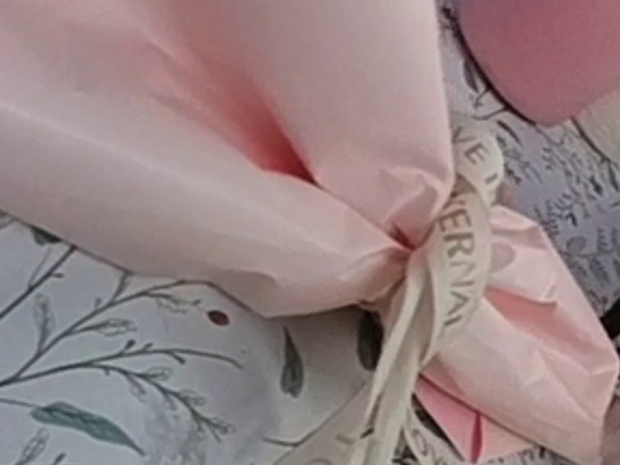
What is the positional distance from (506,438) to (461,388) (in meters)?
0.06

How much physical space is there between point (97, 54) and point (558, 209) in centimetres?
36.7

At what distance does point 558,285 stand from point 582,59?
0.762ft

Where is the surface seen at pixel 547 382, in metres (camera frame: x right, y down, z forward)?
(0.095, 0.060, 0.279)

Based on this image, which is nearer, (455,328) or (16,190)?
(16,190)

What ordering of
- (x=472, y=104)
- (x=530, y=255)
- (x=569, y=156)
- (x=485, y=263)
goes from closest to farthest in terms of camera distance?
(x=485, y=263) < (x=530, y=255) < (x=472, y=104) < (x=569, y=156)

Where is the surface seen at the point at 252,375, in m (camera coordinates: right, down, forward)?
(-0.019, 0.049, 0.248)

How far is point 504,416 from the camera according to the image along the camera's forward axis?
0.29 m

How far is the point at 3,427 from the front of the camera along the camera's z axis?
182 mm

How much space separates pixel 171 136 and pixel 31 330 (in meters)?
0.07

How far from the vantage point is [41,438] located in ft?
0.62

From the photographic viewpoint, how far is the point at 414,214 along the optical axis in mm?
237

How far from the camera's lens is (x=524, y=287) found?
0.876 feet

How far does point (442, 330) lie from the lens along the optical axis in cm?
23.6

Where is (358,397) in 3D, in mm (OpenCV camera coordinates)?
(15, 50, 218)

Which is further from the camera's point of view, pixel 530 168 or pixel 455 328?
pixel 530 168

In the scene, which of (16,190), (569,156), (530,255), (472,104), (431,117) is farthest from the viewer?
(569,156)

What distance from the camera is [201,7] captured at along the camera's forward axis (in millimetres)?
187

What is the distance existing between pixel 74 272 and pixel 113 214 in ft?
0.09

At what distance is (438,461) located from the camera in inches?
10.97

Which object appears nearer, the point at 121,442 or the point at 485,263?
the point at 121,442

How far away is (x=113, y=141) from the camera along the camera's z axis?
0.620 ft

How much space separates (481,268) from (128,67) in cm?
12.7
